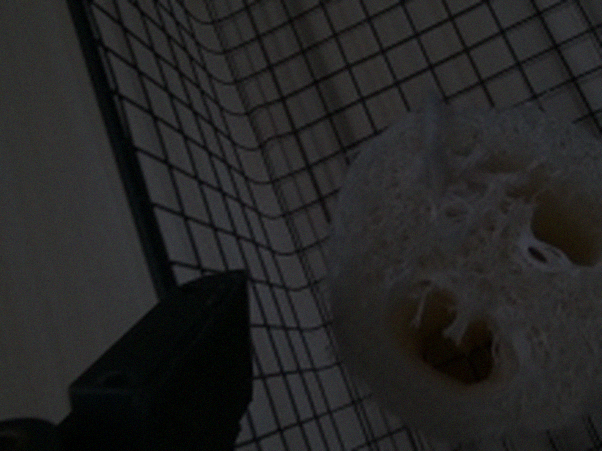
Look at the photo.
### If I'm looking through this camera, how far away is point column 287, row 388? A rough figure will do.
About 19 cm.

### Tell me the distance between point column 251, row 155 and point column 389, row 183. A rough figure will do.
About 12 cm.

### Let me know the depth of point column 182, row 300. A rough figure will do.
About 9 cm.

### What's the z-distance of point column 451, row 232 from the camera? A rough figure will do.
About 10 cm.

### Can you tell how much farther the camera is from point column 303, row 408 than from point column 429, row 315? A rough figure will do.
About 9 cm.

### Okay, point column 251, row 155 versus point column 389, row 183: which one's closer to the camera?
Point column 389, row 183.

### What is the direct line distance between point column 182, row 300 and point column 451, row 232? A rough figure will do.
About 5 cm.

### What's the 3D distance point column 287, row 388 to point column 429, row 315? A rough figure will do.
About 9 cm.

